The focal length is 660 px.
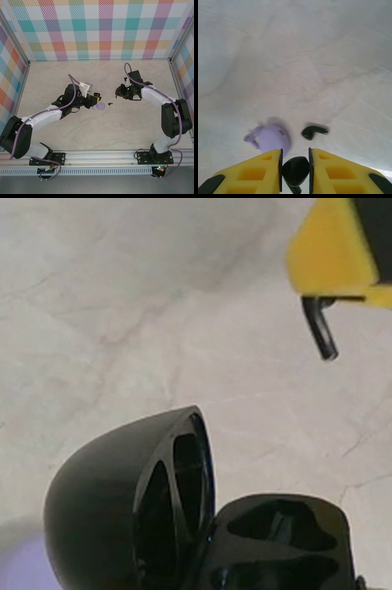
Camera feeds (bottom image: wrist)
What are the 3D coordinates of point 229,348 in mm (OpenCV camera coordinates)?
(17, -22, 315)

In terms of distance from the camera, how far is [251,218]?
365 millimetres

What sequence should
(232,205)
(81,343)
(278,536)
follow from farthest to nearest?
(232,205), (81,343), (278,536)

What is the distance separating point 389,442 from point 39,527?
178mm

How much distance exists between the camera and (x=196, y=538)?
0.092 meters

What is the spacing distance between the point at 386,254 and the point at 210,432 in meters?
0.131

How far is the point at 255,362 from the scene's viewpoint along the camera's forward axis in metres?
0.318

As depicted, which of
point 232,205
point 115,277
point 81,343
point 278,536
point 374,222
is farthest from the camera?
point 232,205

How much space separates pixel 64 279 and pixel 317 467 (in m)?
0.141

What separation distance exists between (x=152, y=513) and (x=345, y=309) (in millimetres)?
304

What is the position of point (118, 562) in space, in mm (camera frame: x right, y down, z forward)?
(-8, 17, 67)

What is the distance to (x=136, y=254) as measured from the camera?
1.045 ft

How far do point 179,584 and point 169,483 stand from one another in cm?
1.3

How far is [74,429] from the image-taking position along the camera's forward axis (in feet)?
0.865

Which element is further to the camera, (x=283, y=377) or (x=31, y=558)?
(x=283, y=377)

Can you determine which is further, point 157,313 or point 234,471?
point 157,313

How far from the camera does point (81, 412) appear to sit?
26.9cm

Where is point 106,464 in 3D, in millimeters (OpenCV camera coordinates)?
(-10, 8, 76)

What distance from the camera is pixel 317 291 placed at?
0.205 m

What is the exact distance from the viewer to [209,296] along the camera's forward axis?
32.5 cm

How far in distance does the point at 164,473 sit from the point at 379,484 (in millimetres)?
249

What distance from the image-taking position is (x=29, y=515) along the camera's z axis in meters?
0.242

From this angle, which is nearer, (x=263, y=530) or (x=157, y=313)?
(x=263, y=530)
